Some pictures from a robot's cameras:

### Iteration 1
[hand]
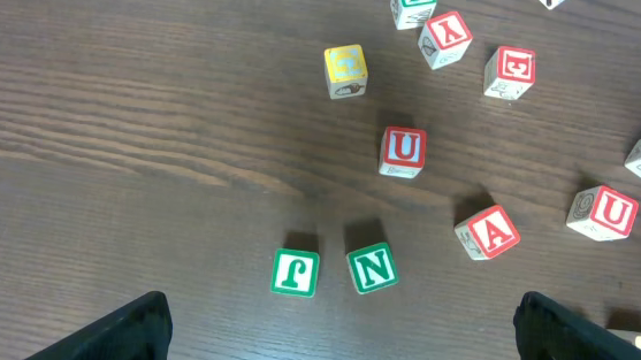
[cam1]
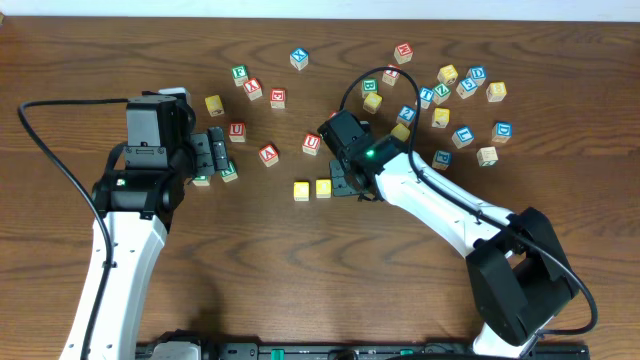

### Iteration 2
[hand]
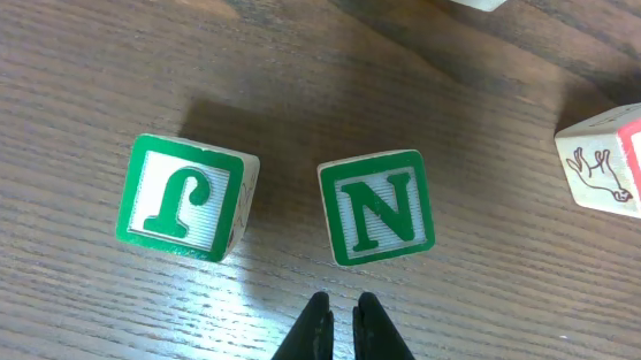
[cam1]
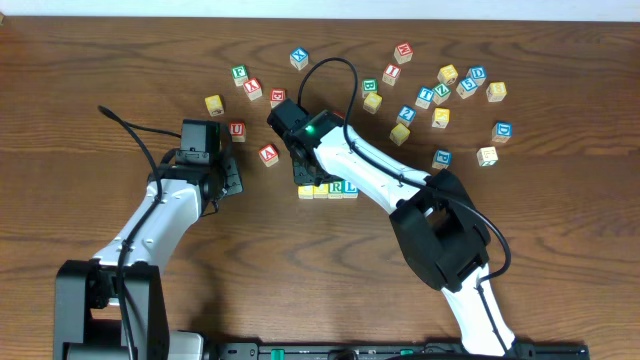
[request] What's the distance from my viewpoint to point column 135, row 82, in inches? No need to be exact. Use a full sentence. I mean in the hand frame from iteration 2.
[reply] Point column 135, row 82 sits 5 in from the camera.
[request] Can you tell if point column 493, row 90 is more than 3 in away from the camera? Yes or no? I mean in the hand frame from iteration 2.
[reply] yes
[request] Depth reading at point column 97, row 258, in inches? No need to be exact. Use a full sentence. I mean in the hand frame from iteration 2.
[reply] The camera sees point column 97, row 258 at a depth of 5 in.
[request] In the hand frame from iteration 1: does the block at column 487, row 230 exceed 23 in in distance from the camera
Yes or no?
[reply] no
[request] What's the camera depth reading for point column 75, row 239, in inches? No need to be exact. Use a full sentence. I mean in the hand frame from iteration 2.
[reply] Point column 75, row 239 appears at a camera distance of 5 in.
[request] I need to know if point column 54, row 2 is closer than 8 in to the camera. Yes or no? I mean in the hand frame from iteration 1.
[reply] no
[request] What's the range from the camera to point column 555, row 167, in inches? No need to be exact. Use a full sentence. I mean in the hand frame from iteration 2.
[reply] From where the picture was taken, point column 555, row 167 is about 5 in away.
